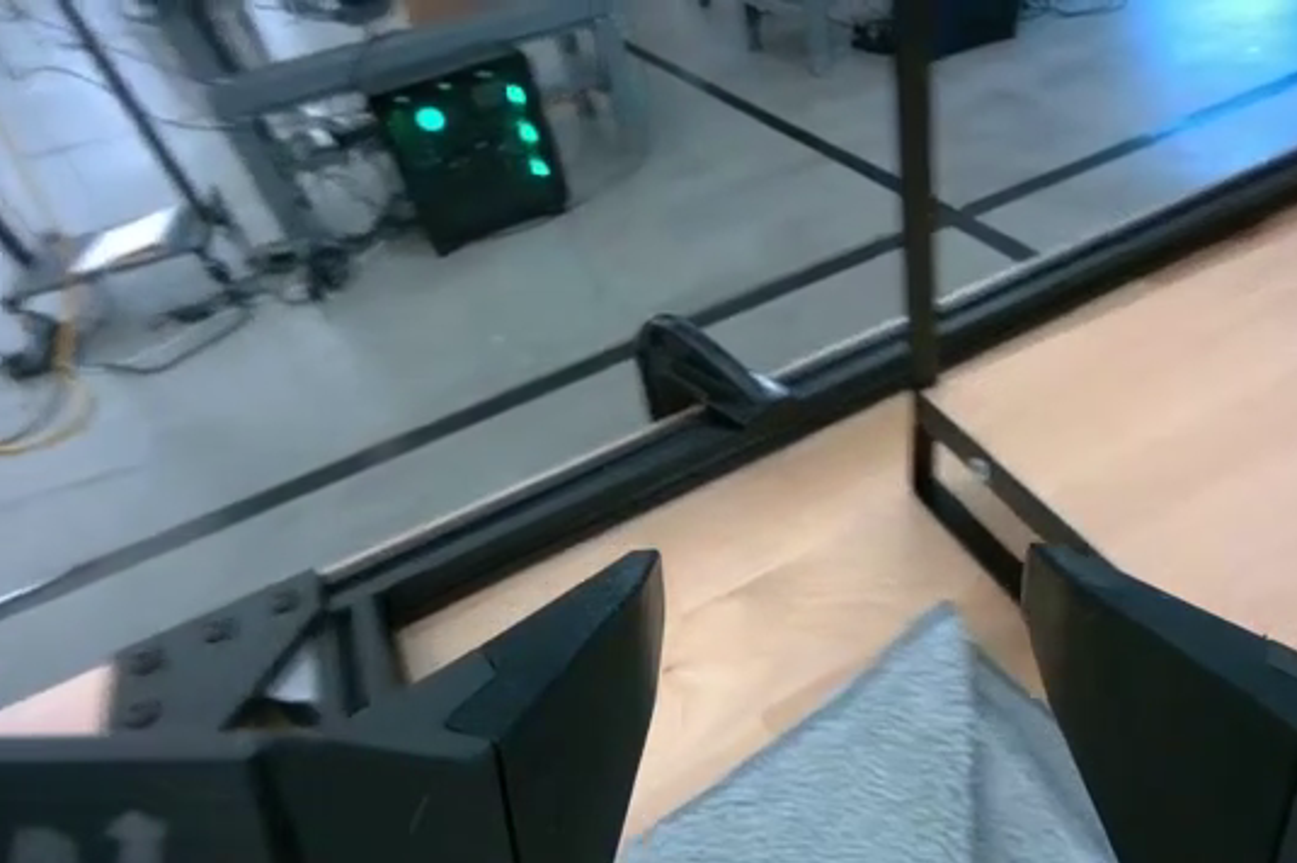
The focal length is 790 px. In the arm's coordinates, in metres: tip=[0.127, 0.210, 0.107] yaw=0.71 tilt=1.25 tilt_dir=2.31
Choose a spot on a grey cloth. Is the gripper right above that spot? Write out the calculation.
Grey cloth: at (917, 784)
Going straight down, the gripper lands at: (858, 819)
Error right in the image ≈ 0.014 m
Error up in the image ≈ 0.016 m
Image right, in the arm's axes = (cos(yaw), sin(yaw)) = (cos(0.71), sin(0.71)) = (0.758, 0.652)
Image up, in the arm's axes = (-sin(yaw), cos(yaw)) = (-0.652, 0.758)
Move = error right × image right + error up × image up = 0.014 × (0.758, 0.652) + 0.016 × (-0.652, 0.758) = (0.000, 0.021) m
Target = tip + move = (0.127, 0.210) + (0.000, 0.021) = (0.127, 0.231) m
Distance to move = √(0.000² + 0.021²) = 0.021 m
Lined up (within 0.02 m)? 0.021 ≥ 0.02, so no
